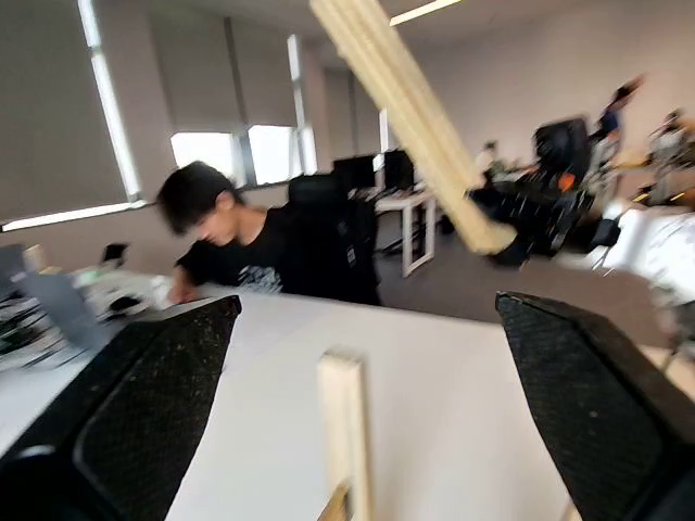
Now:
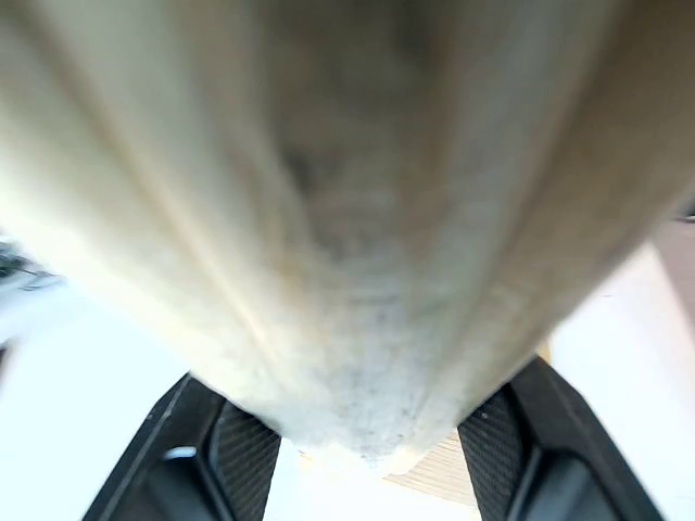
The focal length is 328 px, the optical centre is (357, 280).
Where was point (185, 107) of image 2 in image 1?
out of view
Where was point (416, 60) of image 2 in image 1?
out of view
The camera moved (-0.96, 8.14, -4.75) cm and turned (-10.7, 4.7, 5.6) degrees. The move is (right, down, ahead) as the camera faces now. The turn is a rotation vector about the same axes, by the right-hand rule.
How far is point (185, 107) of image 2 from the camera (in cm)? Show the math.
Match in image 1: out of view, so can't triangulate
Depth ≈ 3.5 cm
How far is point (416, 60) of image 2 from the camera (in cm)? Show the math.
Match in image 1: out of view, so can't triangulate
Depth ≈ 3.2 cm
